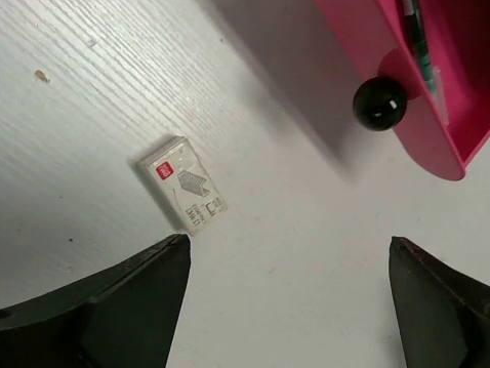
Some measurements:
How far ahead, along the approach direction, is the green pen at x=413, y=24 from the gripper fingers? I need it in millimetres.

Around 156 millimetres to go.

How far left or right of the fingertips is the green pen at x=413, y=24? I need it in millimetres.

Roughly 72 millimetres to the right.

